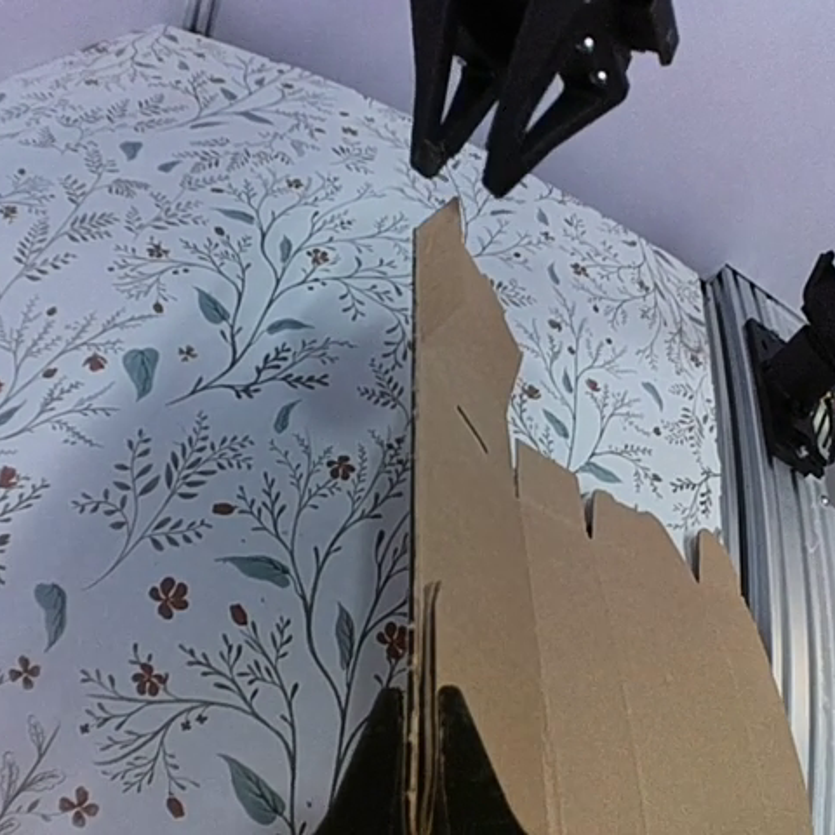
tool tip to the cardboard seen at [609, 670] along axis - 11 centimetres
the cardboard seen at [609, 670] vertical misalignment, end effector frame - down: 12 centimetres
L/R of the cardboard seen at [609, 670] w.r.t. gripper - right
